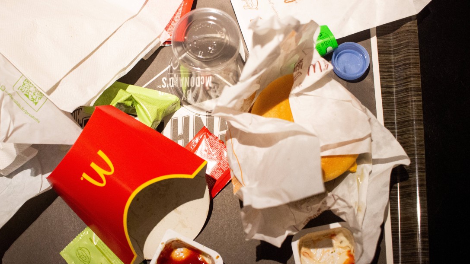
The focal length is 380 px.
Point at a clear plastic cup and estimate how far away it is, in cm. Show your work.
Pixel: (205, 58)
Edges: (195, 109), (212, 8)
Size in pixels = sqrt((212 - 195)^2 + (109 - 8)^2) = 102 px
True size: about 8.7 cm
Depth = focal length * true size / size in pixels = 380 * 8.7 / 102 = 32.4 cm
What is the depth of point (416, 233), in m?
0.309
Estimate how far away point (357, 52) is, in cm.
33.1
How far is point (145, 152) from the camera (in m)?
0.287
